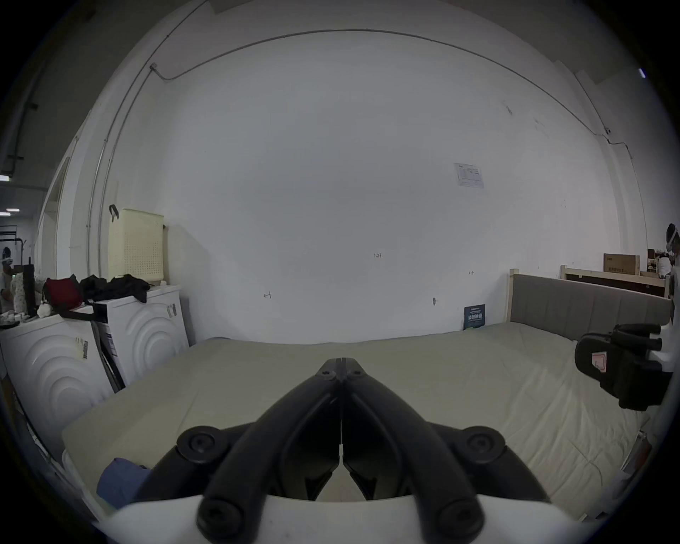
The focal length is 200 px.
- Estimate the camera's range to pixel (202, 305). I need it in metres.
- About 1.130 m from the camera.
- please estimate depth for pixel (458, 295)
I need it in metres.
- Approximately 1.100 m.
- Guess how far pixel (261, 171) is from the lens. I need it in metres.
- Approximately 1.069 m.
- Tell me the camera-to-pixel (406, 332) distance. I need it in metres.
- The camera is 1.114 m from pixel (406, 332).
